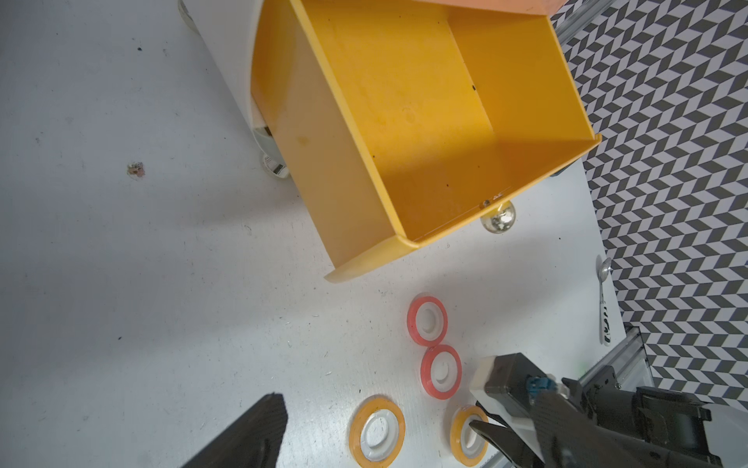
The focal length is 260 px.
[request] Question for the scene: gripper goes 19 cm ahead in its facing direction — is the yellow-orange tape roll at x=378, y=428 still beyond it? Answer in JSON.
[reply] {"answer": false}
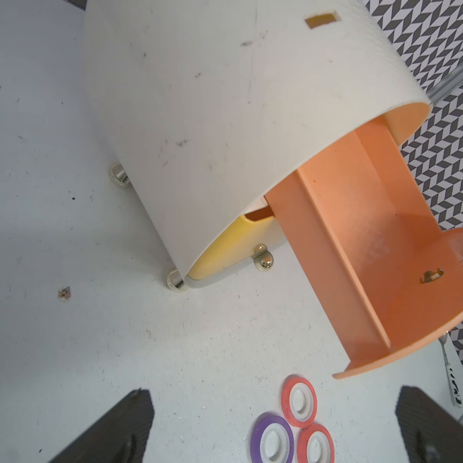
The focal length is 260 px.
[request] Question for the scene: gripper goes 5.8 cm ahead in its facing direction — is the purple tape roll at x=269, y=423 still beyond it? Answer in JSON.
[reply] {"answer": true}
